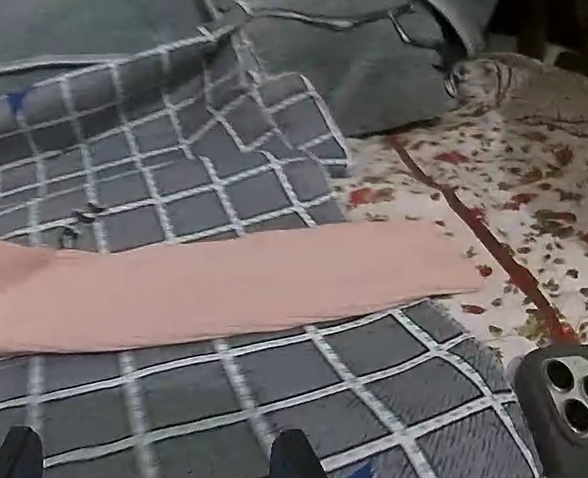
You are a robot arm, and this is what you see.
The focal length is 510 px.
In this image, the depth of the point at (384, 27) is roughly 0.44 m.
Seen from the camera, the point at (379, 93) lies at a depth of 0.45 m.
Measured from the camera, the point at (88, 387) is 0.20 m away.
